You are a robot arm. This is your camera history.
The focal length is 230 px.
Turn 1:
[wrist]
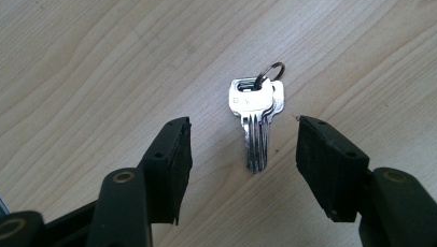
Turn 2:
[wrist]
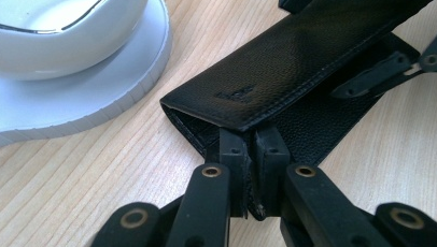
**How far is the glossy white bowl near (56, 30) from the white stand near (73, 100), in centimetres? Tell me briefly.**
Straight line: 5.9 cm.

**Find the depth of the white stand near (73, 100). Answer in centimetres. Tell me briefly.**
Roughly 15.1 cm.

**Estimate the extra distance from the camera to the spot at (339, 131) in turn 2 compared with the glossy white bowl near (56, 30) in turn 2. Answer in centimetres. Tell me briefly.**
My estimate is 4.8 cm.

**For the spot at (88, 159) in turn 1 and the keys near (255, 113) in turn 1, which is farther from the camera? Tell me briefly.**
It's the spot at (88, 159) in turn 1.

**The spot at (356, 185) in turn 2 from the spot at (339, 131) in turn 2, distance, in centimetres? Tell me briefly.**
About 3.6 cm.

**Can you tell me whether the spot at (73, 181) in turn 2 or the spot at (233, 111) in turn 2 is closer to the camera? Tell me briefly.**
It's the spot at (233, 111) in turn 2.

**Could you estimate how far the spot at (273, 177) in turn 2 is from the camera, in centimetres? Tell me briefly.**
About 7.8 cm from the camera.

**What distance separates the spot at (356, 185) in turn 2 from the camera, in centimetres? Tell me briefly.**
That's 14.9 cm.

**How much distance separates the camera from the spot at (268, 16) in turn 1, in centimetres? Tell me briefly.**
Its depth is about 13.7 cm.

